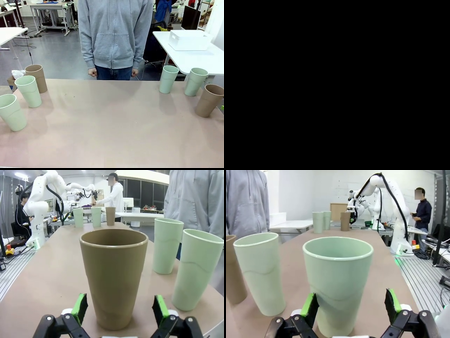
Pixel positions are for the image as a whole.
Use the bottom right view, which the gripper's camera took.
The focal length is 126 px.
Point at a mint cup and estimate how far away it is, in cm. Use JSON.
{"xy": [337, 281], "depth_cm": 13.1}
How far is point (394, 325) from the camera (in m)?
0.074
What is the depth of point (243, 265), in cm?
16.2
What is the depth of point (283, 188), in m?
1.830
